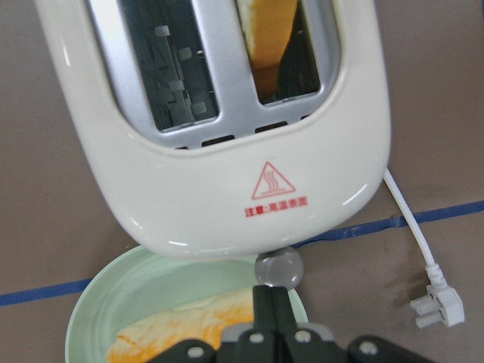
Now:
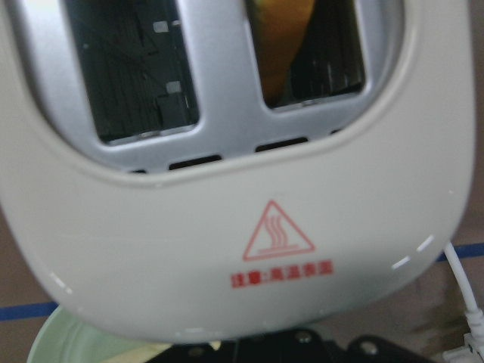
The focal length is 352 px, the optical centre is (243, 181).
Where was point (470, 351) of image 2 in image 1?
[431, 298]
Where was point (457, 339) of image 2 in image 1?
[421, 291]
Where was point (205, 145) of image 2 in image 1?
[223, 129]
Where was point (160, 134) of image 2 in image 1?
[194, 124]
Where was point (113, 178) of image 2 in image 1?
[168, 152]
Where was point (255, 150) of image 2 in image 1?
[255, 131]
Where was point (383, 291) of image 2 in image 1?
[340, 217]
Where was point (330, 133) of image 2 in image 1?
[300, 118]
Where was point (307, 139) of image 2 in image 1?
[287, 123]
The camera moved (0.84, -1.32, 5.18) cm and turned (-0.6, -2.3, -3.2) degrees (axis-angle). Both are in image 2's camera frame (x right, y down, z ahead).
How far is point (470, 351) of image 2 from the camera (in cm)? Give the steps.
Same point in image 1: (431, 298)
Lens distortion: small
Corrected for the turn = (431, 298) rotated by (0.6, 2.3, 3.2) degrees = (442, 307)
Parallax in y = 307 − 351 = -44 px
Pixels from centre = 307 − 181 = 126 px
Depth = (focal length × move down − pixels from centre × move ahead) / parallax = (352 × (-1.32) − 126 × 5.18) / (-44) = (-464.64 − 652.68) / (-44) = -1117.32 / (-44) = 25.4 cm
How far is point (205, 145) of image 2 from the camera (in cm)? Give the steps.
Same point in image 1: (223, 129)
Lens distortion: small
Corrected for the turn = (223, 129) rotated by (0.6, 2.3, 3.2) degrees = (240, 125)
Parallax in x = 240 − 205 = 35 px
Pixels from centre = 240 − 243 = -3 px
Depth = (focal length × move right − pixels from centre × move ahead) / parallax = (352 × 0.84 − (-3) × 5.18) / 35 = (295.68 − (-15.54)) / 35 = 311.22 / 35 = 8.9 cm
